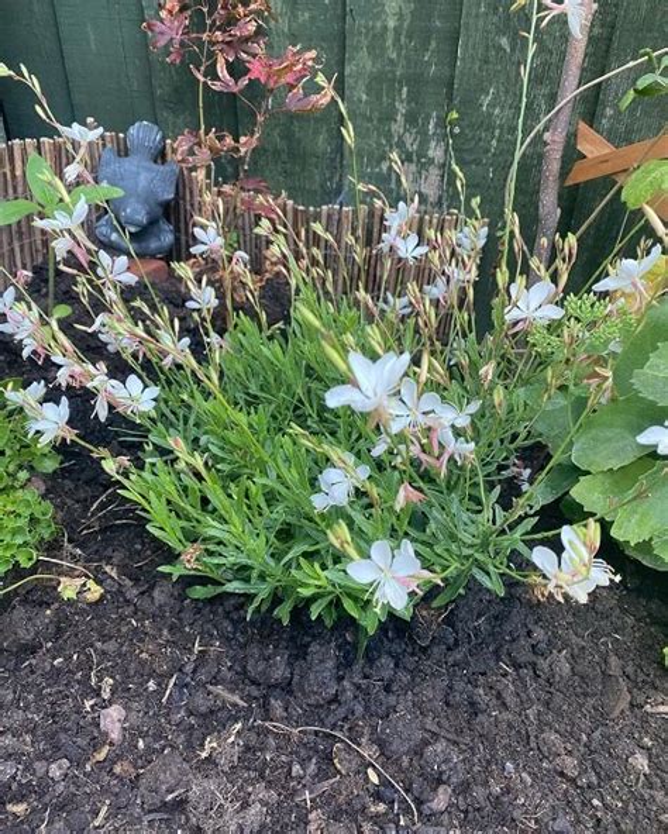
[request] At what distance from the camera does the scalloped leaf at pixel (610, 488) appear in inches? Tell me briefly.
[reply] Estimated at 31.1 in.
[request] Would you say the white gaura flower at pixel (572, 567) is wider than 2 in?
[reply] No.
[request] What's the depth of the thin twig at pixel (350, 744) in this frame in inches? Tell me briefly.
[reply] 28.3 in from the camera.
